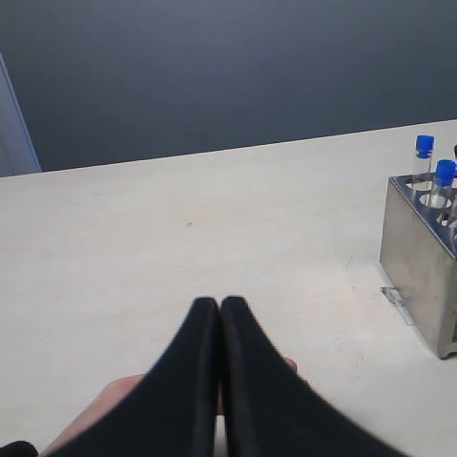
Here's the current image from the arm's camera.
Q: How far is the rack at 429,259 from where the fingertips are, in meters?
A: approximately 0.275 meters
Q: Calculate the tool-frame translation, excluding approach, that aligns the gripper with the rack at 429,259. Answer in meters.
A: 0.157 meters to the right; 0.084 meters down
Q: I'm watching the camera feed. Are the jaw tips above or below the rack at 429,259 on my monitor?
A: below
